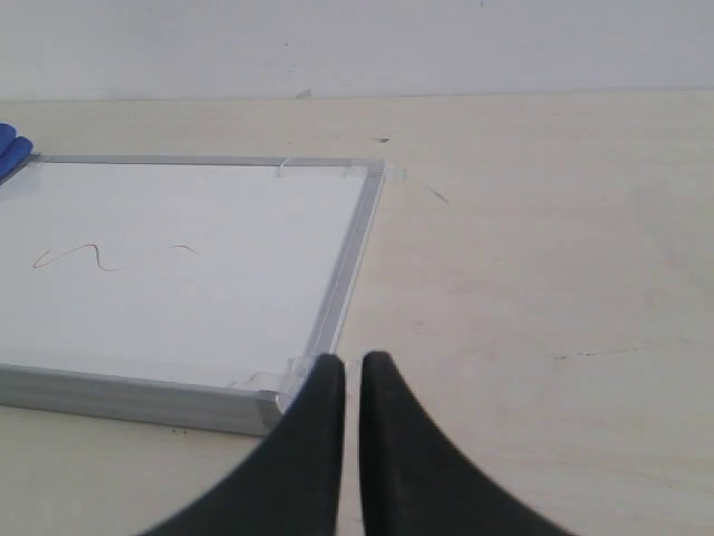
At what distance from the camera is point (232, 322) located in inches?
13.72

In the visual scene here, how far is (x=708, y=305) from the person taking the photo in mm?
339

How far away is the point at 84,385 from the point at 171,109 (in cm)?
45.9

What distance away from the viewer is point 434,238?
41.6 centimetres

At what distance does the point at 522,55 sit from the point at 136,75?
471 millimetres

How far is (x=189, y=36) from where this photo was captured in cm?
65.7

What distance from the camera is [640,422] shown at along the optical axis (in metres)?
0.281

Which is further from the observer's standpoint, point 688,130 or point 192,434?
point 688,130

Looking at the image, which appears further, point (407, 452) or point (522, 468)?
point (522, 468)

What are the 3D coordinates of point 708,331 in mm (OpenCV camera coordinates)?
(206, 50, 323)

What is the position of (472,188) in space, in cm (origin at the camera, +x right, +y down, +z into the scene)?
(9.9, -4.9, 46.6)

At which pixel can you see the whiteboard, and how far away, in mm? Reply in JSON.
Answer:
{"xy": [201, 268], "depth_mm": 393}

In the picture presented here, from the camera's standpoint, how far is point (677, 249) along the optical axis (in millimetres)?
381

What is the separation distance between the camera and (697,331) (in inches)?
12.77

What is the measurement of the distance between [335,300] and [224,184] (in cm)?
18.4

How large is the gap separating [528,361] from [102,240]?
1.068 ft

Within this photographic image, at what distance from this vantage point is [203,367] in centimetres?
32.1

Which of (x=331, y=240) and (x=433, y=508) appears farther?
(x=331, y=240)
